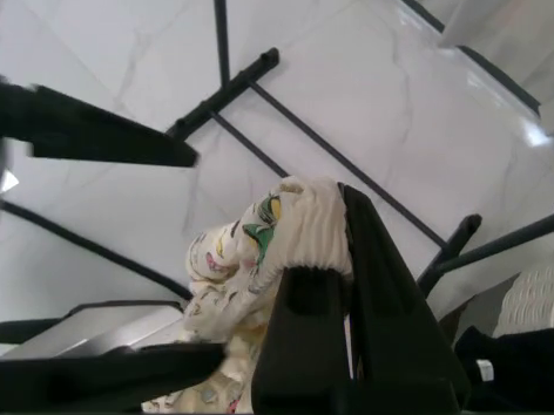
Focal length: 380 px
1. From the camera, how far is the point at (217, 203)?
The z-distance from the camera to the point at (217, 203) is 95.9 cm.
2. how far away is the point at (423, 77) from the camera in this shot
The point at (423, 77) sits 114.5 cm from the camera.
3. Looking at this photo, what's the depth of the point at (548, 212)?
Looking through the camera, the point at (548, 212) is about 102.7 cm away.
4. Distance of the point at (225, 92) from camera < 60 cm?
No
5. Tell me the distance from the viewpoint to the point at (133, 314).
The distance between the lens and the point at (133, 314) is 61.9 cm.
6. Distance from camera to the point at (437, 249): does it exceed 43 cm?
Yes
